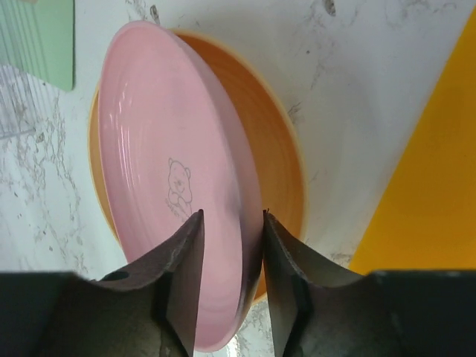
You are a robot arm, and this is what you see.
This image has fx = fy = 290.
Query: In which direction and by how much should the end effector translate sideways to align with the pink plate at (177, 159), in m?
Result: Left by 0.038 metres.
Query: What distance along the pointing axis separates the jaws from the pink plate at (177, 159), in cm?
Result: 5.8 centimetres.
